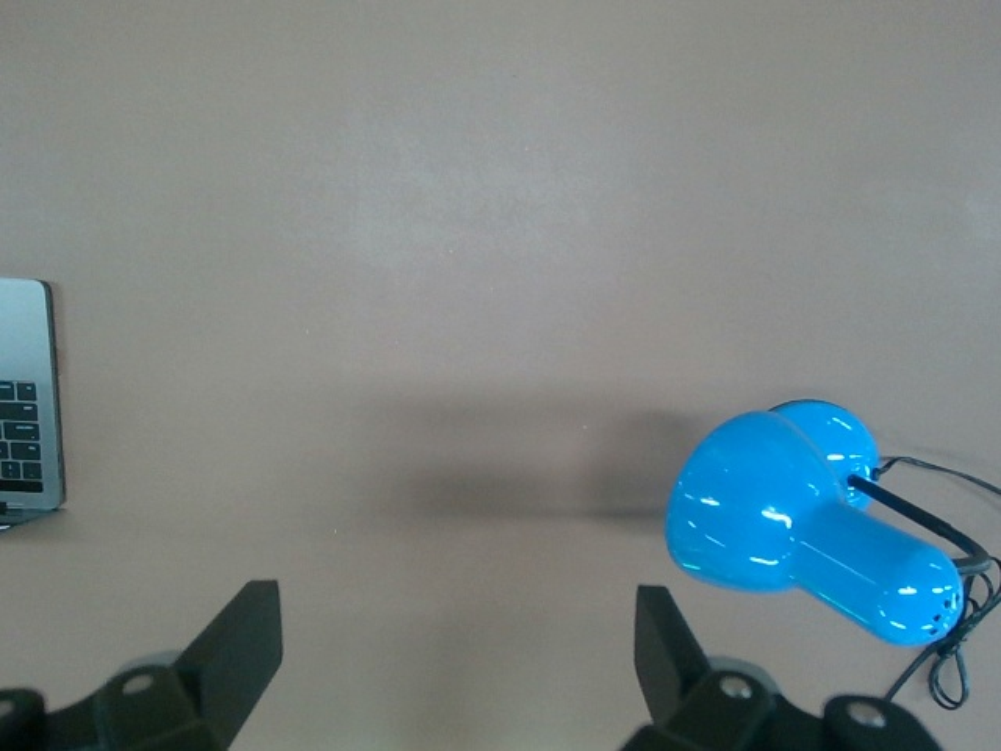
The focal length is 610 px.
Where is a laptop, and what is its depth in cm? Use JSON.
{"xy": [33, 488], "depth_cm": 55.2}
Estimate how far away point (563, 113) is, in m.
0.524
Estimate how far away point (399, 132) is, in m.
0.522
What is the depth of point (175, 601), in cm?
58.2
